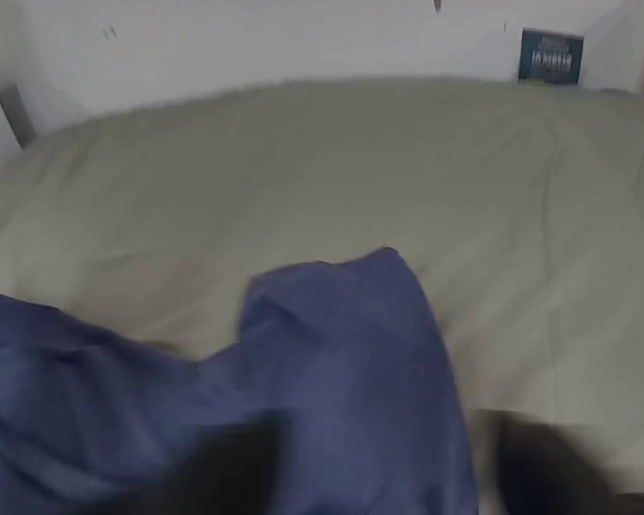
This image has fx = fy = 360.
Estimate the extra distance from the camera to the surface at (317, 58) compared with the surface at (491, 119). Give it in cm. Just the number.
32.5
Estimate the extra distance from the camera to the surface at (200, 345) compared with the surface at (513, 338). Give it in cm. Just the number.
5.2
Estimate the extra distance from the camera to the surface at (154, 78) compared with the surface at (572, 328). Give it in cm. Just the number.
72.4
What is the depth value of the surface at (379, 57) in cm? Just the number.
83.2
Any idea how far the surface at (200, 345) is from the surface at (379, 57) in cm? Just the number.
82.9
